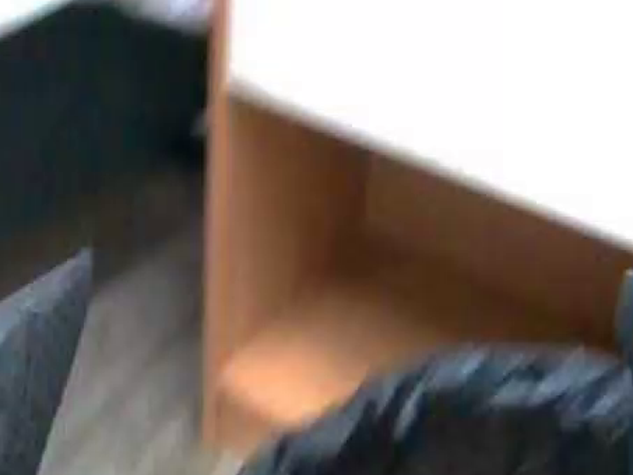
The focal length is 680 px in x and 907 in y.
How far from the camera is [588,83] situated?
38.4 cm

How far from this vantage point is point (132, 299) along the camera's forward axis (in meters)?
0.748

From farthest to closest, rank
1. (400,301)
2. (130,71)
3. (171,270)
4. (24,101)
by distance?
(171,270) → (400,301) → (130,71) → (24,101)

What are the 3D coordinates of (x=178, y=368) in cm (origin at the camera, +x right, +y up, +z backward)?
(-14.3, -10.0, -68.5)

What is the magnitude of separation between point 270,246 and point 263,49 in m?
0.182

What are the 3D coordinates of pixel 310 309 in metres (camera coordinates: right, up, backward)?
(-0.007, -0.053, -0.671)

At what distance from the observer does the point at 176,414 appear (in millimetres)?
642

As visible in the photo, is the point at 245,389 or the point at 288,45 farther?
the point at 245,389

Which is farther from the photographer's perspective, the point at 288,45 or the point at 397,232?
the point at 397,232

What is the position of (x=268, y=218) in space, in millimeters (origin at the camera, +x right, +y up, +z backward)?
(-45, 13, -621)

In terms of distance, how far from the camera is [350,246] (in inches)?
30.10

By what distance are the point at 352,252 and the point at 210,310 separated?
21.6 cm

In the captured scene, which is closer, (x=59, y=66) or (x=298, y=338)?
(x=59, y=66)

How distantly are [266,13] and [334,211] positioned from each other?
28.5 cm

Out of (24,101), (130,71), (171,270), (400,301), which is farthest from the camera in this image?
(171,270)

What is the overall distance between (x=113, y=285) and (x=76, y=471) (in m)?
0.220

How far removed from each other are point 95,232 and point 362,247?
1.090ft

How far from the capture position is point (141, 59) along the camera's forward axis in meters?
0.576

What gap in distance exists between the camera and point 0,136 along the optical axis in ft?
1.512

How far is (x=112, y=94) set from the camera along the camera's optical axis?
0.553m

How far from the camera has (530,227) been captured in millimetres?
743

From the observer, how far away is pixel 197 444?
61.8cm

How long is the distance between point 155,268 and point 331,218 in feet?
0.714
